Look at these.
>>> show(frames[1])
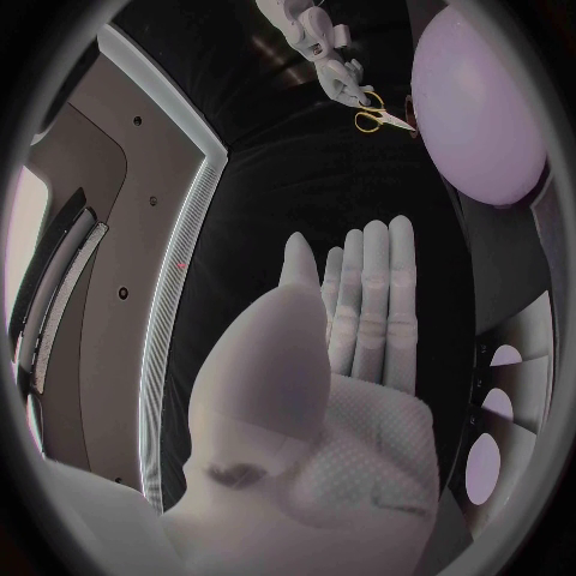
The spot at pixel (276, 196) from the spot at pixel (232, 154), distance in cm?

106 cm

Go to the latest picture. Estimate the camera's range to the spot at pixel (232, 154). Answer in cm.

151 cm

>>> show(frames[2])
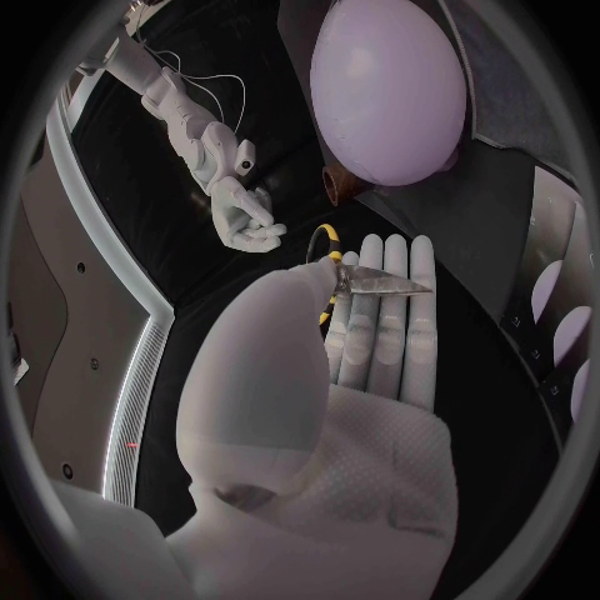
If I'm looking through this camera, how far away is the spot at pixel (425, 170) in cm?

12 cm

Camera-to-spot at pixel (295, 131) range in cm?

93 cm

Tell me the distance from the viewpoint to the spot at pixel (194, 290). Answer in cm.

145 cm

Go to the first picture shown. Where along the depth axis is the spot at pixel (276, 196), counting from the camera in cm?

98 cm

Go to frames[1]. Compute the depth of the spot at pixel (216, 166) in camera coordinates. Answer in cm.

142 cm

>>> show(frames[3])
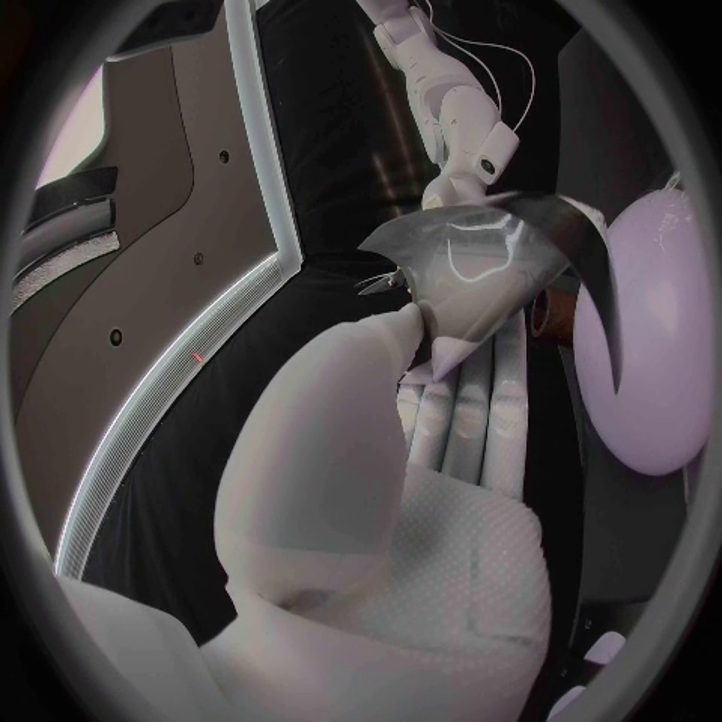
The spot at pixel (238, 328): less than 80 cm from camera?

nope

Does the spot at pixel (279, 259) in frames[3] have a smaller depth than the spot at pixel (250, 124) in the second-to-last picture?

nope

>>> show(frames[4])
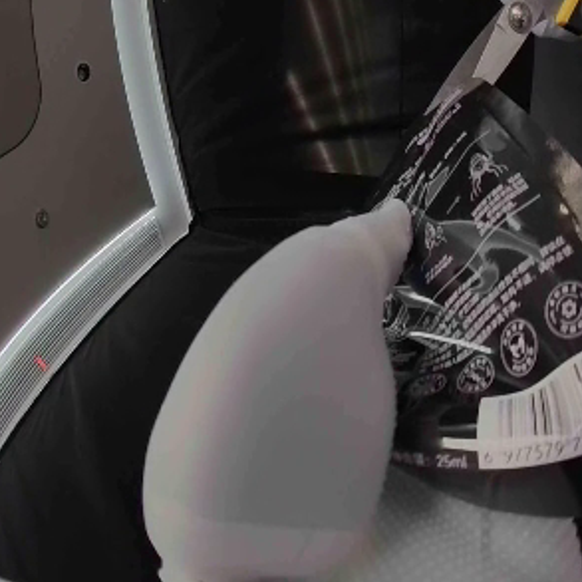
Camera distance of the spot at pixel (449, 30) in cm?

68 cm

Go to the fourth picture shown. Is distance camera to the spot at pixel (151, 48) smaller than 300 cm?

yep

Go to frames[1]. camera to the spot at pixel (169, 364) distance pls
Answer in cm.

115 cm

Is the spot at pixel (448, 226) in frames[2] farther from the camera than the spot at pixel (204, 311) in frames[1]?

nope

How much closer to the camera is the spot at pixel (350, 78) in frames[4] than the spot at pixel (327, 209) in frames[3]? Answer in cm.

42 cm

